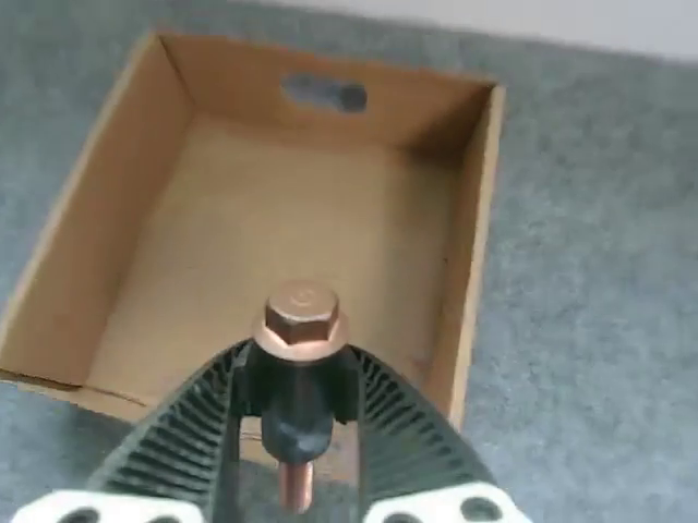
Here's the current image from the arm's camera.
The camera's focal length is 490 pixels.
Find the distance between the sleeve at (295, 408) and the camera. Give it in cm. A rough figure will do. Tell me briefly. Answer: 11 centimeters or so.
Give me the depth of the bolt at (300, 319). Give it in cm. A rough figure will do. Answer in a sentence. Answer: I'd estimate 11 centimeters.
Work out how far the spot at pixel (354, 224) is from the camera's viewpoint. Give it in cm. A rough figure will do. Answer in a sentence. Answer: That's 29 centimeters.
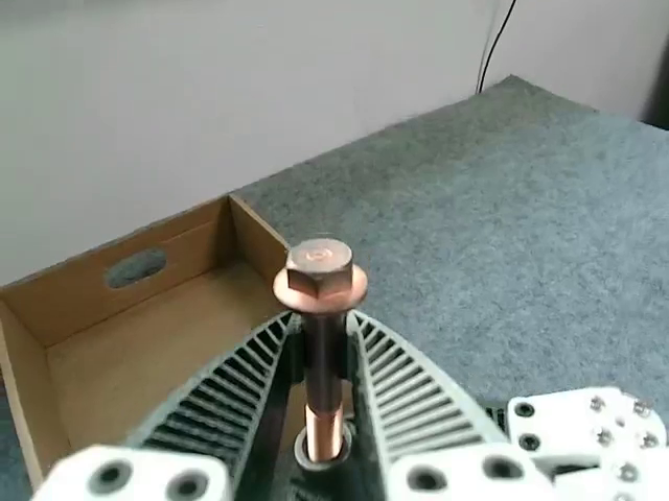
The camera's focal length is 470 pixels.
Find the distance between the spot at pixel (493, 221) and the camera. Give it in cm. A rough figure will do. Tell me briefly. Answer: 43 centimeters or so.
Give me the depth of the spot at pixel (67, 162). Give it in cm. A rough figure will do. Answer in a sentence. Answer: I'd estimate 39 centimeters.
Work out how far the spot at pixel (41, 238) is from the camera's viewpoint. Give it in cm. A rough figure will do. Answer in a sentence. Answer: That's 41 centimeters.
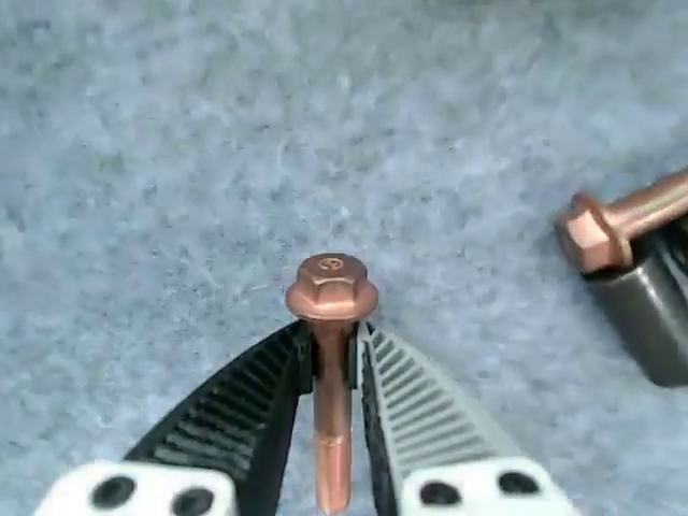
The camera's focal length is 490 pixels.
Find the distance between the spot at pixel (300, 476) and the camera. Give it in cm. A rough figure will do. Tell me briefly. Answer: 14 centimeters or so.
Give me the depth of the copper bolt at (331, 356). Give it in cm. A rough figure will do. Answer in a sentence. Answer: I'd estimate 12 centimeters.
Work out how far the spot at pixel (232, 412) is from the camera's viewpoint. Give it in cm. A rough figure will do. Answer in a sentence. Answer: That's 9 centimeters.
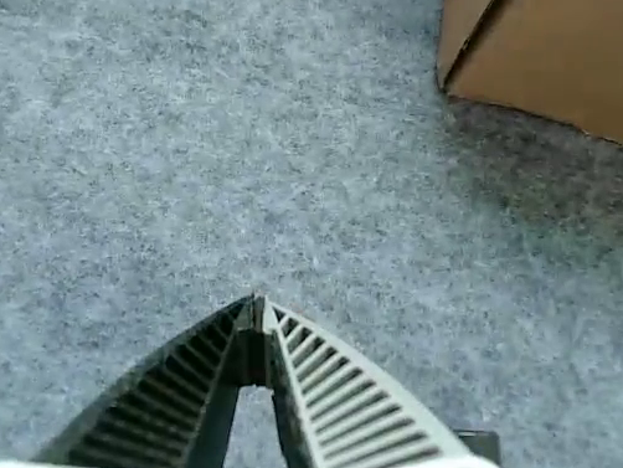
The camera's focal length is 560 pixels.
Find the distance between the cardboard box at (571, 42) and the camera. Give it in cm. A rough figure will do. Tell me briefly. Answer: 15 centimeters or so.
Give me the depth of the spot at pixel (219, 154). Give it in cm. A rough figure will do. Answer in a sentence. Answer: I'd estimate 15 centimeters.
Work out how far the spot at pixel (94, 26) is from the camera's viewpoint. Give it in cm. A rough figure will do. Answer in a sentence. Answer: That's 15 centimeters.
